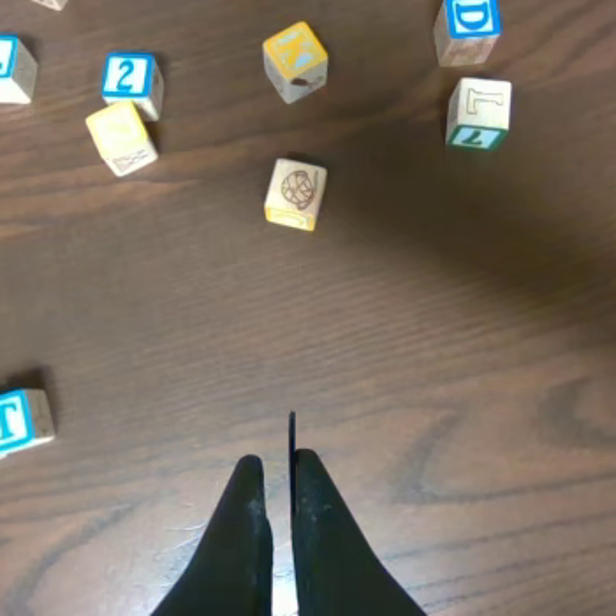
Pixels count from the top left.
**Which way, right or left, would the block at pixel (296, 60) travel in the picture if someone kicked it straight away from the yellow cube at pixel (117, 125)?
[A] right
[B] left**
[A] right

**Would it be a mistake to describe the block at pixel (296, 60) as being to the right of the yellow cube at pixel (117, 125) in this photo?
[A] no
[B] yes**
[A] no

